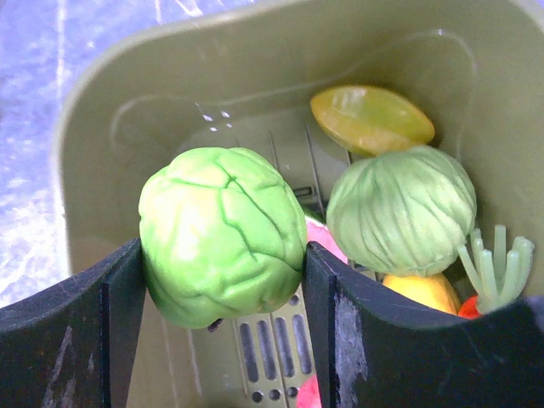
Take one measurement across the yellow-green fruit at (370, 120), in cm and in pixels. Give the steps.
Actual span ≈ 8.5 cm
Opposite edges: (316, 120), (430, 120)
Span in pixels = 430 - 316 = 114 px
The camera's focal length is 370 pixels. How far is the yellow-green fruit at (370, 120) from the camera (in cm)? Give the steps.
Depth = focal length * actual span / span in pixels = 370 * 8.5 / 114 = 27.6 cm
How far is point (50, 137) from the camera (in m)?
0.39
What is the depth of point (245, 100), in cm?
30.7
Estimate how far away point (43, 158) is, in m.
0.39
